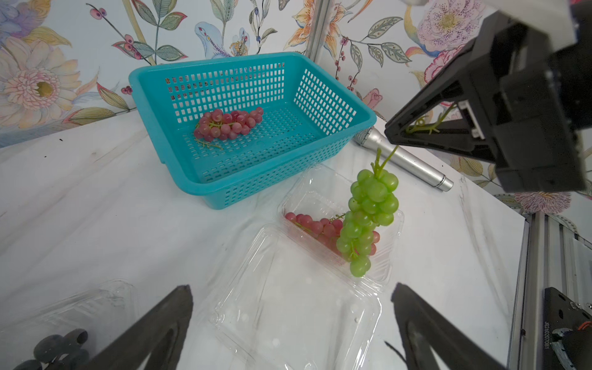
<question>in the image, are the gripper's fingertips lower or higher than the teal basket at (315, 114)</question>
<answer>lower</answer>
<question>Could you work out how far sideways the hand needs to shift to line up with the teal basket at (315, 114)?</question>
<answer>0.051 meters to the right</answer>
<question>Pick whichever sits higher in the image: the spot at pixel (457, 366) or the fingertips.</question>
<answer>the fingertips</answer>
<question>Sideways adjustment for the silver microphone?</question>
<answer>0.168 meters to the right</answer>
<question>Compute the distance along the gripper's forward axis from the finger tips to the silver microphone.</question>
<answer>0.388 meters</answer>
